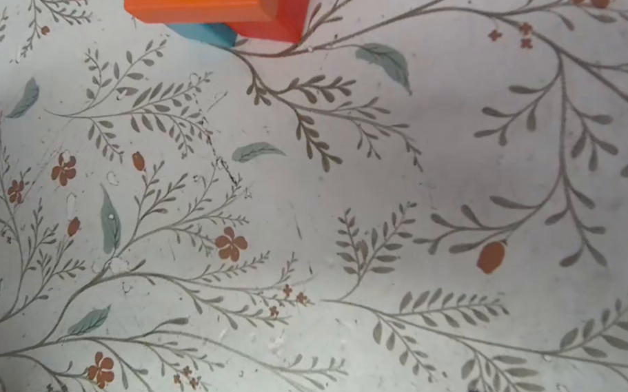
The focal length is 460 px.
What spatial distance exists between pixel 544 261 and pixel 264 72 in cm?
12.6

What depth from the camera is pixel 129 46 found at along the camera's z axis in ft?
0.731

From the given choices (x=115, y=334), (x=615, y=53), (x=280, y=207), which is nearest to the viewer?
(x=615, y=53)

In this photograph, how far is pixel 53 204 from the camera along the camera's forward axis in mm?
232

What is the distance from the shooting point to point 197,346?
0.666ft

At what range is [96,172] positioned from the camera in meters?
0.225

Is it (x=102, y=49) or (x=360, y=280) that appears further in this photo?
(x=102, y=49)

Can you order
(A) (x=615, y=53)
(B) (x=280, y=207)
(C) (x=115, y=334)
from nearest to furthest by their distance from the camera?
(A) (x=615, y=53) → (B) (x=280, y=207) → (C) (x=115, y=334)

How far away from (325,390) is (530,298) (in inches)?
3.17

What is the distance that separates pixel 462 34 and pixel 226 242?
0.123 metres

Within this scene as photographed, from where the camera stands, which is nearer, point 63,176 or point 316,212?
point 316,212

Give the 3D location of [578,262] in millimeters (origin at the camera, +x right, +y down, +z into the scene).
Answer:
(85, 19, 163)

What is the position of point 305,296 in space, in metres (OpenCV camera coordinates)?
(-0.005, 0.037, 0.190)

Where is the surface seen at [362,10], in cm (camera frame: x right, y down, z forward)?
(1.9, -7.2, 18.8)

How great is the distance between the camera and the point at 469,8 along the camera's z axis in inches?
6.93

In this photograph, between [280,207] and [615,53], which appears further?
[280,207]

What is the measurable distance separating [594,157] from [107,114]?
20.9cm

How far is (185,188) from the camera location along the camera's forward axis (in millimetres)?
209

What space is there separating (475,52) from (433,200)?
0.054m

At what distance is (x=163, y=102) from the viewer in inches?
8.46

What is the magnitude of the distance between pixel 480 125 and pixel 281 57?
0.085 metres

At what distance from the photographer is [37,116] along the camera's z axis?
9.42 inches

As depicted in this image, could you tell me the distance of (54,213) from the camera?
9.11 inches
